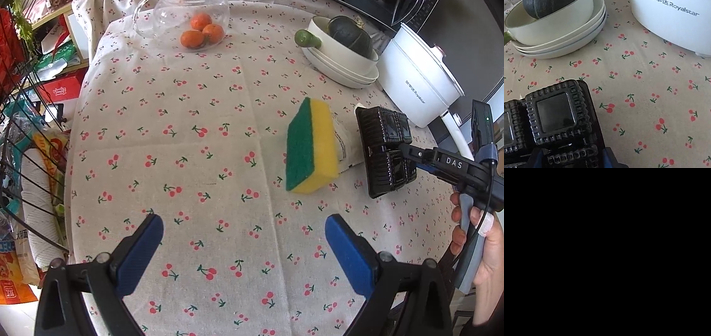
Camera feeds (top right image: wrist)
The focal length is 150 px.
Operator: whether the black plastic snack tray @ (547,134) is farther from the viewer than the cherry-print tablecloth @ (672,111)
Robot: no
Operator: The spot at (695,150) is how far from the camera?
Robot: The depth is 13.6 cm.
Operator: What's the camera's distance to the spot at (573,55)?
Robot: 23.1 cm or so.
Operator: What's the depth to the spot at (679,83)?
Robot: 18.5 cm or so.
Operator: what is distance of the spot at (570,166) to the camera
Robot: The depth is 9.9 cm.
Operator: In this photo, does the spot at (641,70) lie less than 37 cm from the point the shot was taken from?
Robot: yes
